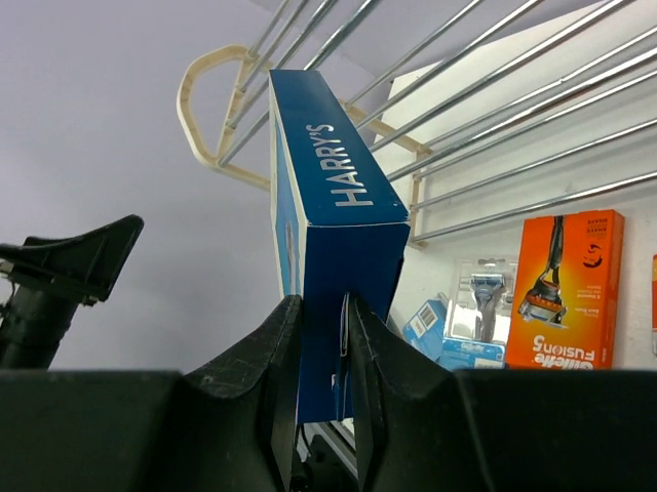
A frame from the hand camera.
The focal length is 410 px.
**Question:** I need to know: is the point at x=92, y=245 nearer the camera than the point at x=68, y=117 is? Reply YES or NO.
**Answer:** YES.

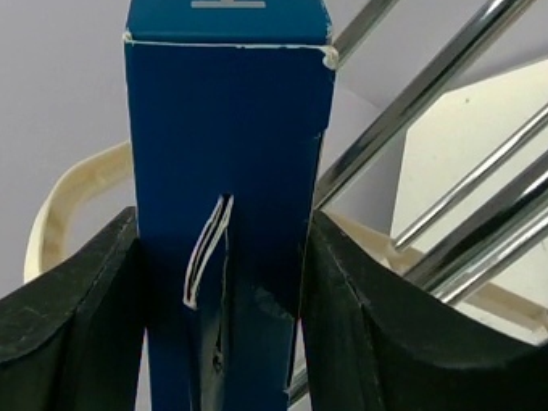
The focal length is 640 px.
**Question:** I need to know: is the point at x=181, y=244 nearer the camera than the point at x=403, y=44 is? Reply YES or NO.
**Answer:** YES.

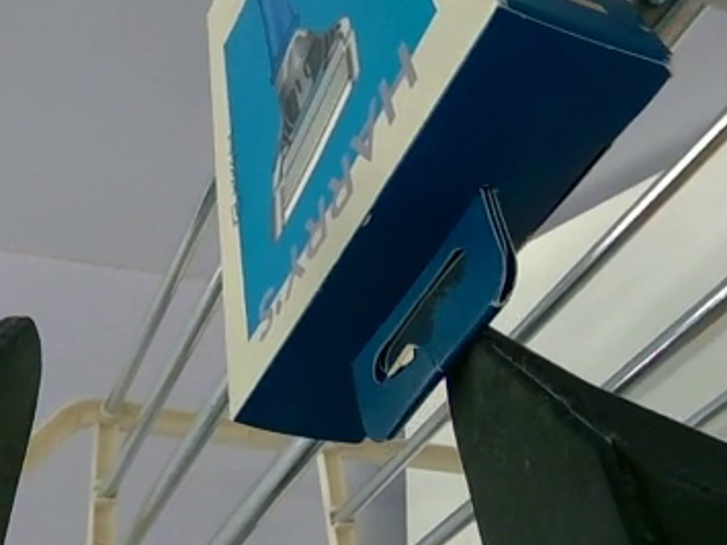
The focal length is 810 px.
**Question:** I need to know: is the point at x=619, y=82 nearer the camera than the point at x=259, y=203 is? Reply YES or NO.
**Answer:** YES.

